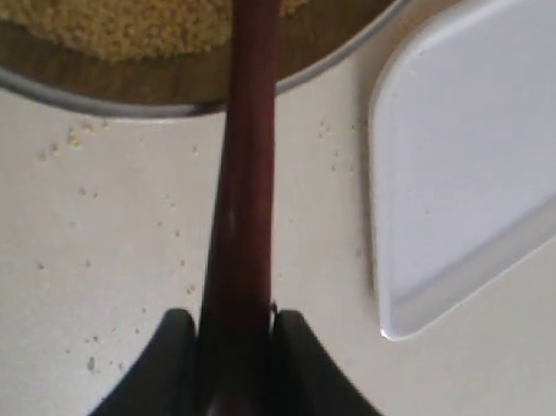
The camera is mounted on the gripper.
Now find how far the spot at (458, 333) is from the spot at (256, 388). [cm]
Around 33.3 centimetres.

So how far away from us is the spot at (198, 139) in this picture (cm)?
Approximately 19.9 centimetres.

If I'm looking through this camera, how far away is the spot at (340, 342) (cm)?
Estimated at 32.8 centimetres.

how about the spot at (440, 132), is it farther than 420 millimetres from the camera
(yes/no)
No.

